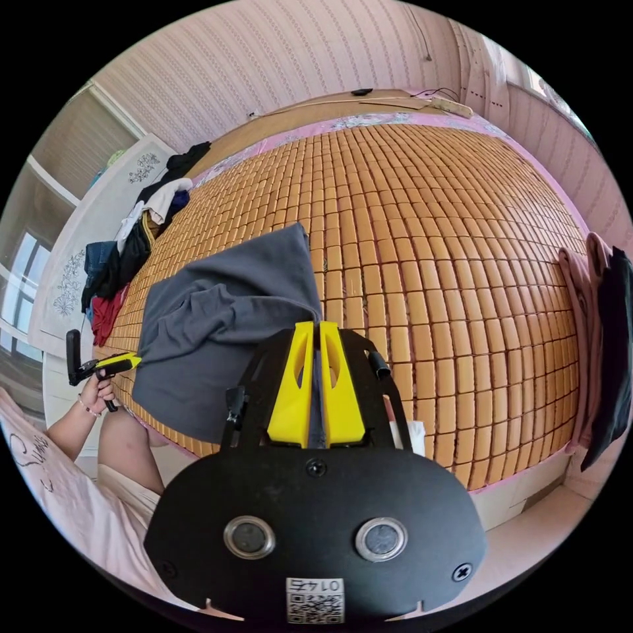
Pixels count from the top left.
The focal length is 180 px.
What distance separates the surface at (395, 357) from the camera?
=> 0.166 metres
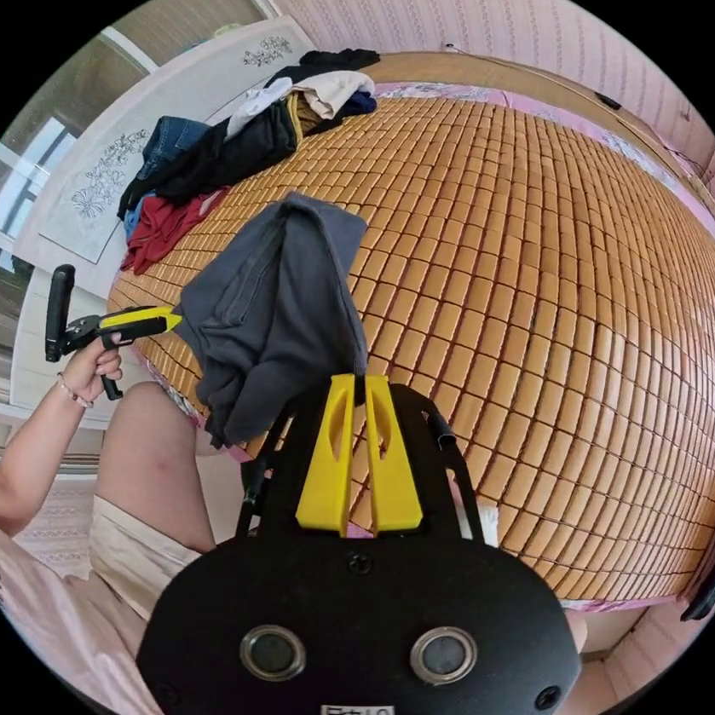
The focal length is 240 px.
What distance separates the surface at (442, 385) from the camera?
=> 0.191 metres
